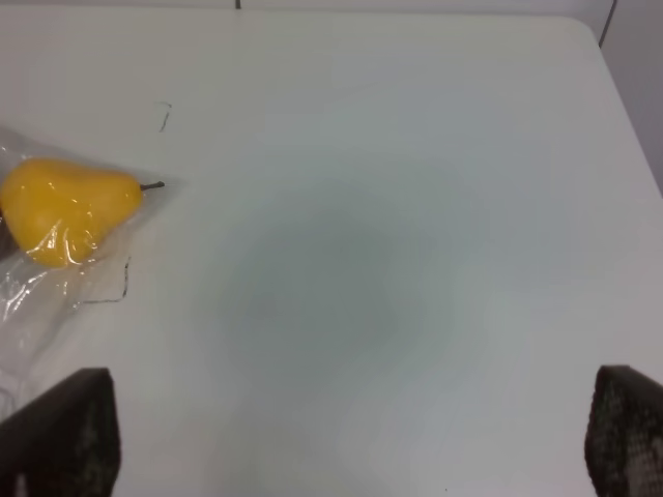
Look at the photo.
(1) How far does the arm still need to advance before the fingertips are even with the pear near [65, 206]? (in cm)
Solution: 31.1
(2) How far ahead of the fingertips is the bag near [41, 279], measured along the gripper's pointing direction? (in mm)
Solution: 313
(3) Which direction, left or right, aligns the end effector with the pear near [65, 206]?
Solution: left
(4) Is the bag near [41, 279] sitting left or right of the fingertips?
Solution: left
